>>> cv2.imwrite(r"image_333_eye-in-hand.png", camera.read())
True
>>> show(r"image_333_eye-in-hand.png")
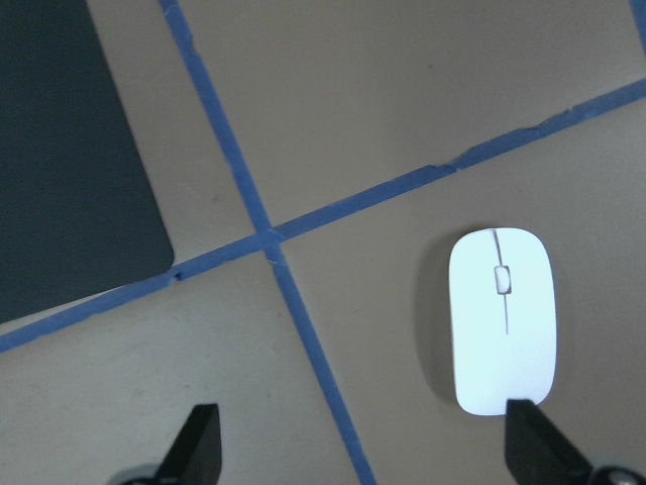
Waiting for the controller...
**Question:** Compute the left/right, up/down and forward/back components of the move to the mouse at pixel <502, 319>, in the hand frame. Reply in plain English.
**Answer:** The fingertips need to go 3.3 inches right, 0.3 inches up and 3.8 inches forward.

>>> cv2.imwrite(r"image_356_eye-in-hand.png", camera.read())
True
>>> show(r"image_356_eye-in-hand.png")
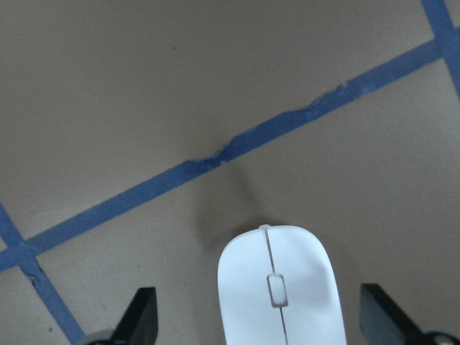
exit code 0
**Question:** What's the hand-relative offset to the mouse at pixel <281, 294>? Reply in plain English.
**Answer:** 0.4 inches right, 0.1 inches up and 0.1 inches back, relative to the hand.

